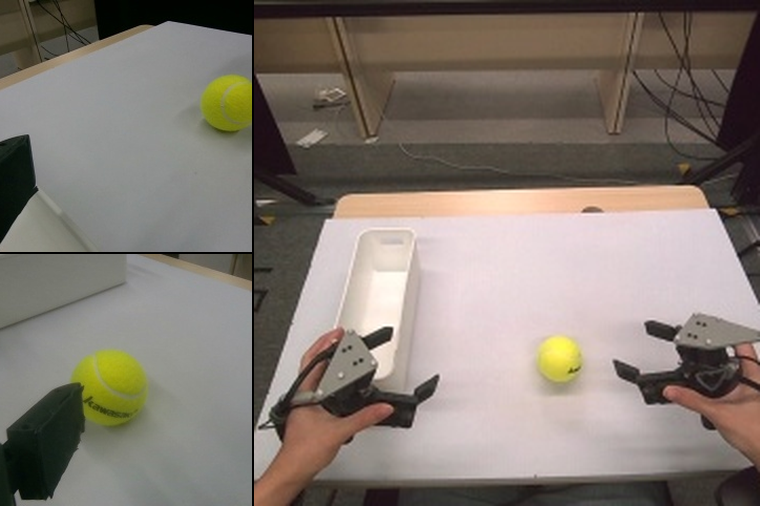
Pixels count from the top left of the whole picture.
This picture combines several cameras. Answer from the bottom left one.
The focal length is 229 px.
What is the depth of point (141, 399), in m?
0.188
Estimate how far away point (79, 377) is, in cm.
17.9
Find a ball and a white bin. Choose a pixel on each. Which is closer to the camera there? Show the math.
Ball: pixel (109, 387), depth ~ 17.0 cm
White bin: pixel (31, 282), depth ~ 32.8 cm
Compare the depths: 17.0 < 32.8
Closer: ball
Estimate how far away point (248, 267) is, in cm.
176.3
